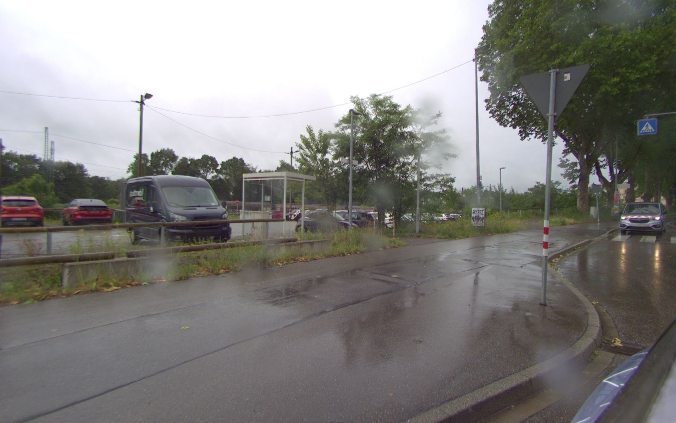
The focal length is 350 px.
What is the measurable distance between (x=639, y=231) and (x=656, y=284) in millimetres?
17884

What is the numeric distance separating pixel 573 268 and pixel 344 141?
10388mm

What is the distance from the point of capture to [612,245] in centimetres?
1325

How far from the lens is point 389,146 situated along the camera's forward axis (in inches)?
651

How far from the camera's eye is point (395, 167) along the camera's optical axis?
61.2ft

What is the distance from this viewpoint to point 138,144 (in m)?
23.8

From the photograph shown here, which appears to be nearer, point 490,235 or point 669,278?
point 669,278

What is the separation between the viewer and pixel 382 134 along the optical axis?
15.7 m

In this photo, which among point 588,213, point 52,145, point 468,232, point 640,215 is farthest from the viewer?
point 52,145

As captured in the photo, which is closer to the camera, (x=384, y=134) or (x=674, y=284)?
(x=674, y=284)

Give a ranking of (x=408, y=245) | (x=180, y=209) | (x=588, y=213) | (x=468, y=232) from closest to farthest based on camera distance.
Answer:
(x=180, y=209), (x=408, y=245), (x=468, y=232), (x=588, y=213)

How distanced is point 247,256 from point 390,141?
10285 millimetres

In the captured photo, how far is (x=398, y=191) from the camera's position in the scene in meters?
17.6

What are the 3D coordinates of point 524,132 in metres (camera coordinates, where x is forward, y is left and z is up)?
(37.55, -20.50, 7.71)

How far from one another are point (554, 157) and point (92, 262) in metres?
7.13

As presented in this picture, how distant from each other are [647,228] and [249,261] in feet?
71.4

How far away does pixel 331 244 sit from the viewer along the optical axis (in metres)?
10.2

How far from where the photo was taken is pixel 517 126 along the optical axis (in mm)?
38237

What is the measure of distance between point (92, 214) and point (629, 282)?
21523 mm

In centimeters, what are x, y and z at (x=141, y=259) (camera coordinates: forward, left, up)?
(609, 334, -88)

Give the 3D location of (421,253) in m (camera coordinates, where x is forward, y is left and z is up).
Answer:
(9.50, -2.39, -1.20)

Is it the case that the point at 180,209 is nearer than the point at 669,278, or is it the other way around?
the point at 669,278

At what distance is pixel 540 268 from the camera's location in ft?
25.2
